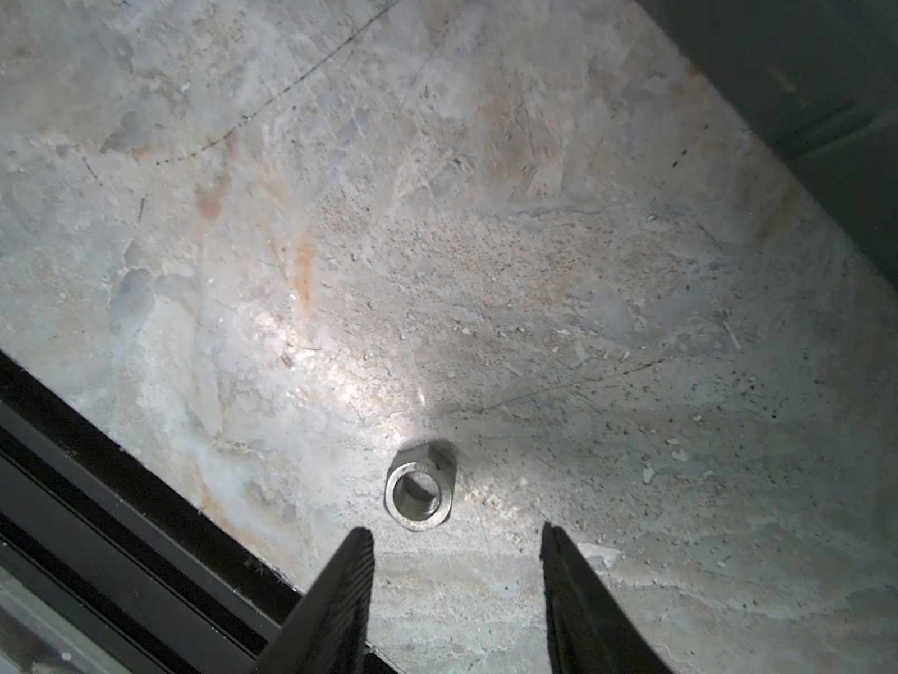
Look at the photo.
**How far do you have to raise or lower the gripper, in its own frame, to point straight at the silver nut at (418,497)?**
Down 2.1 cm

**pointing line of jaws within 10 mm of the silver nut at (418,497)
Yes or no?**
No

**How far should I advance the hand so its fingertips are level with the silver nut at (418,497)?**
3.4 cm

